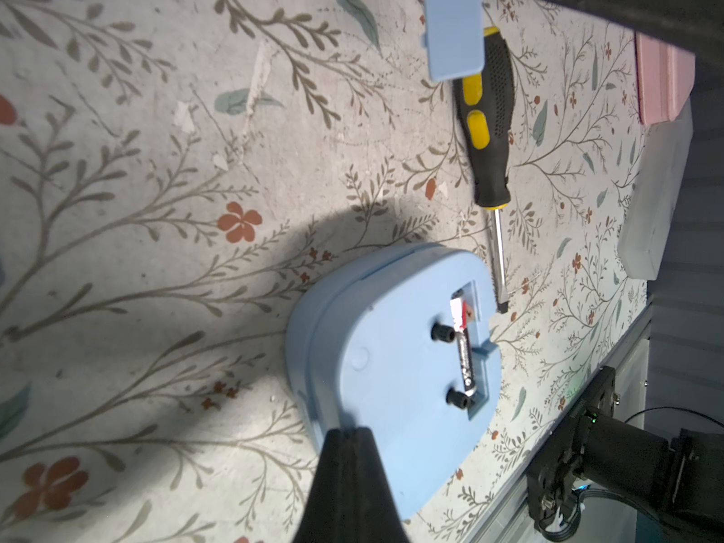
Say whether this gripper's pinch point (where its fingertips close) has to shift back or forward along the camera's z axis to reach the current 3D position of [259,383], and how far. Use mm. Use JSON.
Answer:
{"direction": "forward", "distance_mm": 17}

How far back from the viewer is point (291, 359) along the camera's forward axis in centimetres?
11.3

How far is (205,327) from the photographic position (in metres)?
0.10

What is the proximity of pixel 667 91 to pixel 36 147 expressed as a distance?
1.627 ft

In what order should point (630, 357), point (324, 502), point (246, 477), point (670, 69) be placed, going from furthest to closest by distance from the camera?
point (630, 357)
point (670, 69)
point (246, 477)
point (324, 502)

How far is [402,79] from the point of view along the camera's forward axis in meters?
0.14

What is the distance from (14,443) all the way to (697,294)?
686 millimetres

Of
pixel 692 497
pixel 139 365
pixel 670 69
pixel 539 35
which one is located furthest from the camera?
pixel 670 69

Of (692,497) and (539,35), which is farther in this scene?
(692,497)

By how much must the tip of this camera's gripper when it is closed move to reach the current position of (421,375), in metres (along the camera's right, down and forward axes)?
(0.026, -0.016, 0.014)

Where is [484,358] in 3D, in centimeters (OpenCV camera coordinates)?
(5.2, 3.5, 13.4)

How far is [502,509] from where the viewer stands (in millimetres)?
251

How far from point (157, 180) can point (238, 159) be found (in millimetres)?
25

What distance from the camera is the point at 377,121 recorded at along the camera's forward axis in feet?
0.44

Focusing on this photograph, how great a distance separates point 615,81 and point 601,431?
12.34 inches

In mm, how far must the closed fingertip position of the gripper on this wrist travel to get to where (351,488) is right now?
25

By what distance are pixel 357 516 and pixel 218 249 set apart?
0.263 ft

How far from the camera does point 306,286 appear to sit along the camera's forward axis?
121 millimetres

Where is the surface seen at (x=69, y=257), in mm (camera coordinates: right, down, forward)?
(-77, -4, 76)

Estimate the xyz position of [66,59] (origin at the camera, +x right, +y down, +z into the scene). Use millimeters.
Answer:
(-75, -50, 72)

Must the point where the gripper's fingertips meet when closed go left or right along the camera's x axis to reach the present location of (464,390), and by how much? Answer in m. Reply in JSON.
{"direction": "right", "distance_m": 0.048}

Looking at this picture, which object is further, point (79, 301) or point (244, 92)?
point (244, 92)

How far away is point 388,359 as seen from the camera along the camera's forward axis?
0.321 feet

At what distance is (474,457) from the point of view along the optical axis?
21.6 cm

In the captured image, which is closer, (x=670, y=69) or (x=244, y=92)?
(x=244, y=92)

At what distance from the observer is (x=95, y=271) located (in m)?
0.08

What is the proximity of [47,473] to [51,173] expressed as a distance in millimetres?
75
